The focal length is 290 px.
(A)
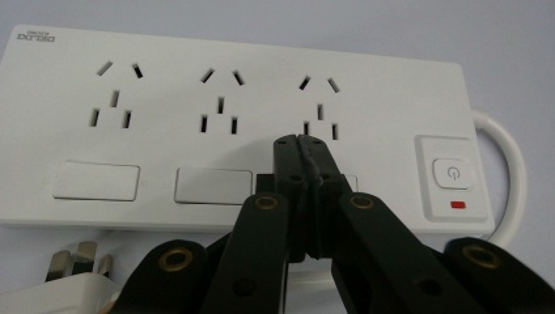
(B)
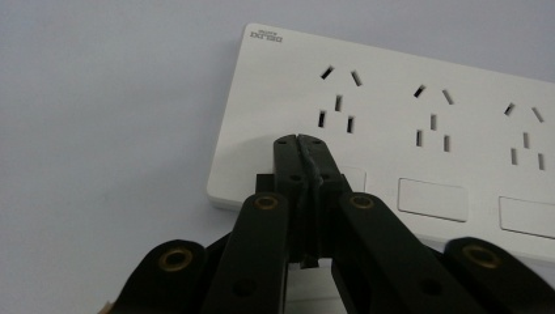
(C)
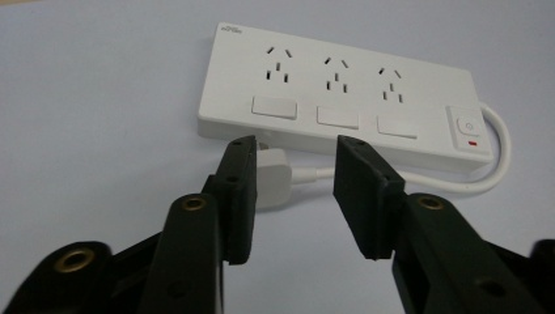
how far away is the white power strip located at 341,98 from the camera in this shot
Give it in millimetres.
203
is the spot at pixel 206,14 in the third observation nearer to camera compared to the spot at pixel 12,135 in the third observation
no
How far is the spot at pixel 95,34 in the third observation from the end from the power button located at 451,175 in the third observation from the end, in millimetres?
170
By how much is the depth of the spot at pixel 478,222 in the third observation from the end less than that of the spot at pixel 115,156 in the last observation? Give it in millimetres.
64
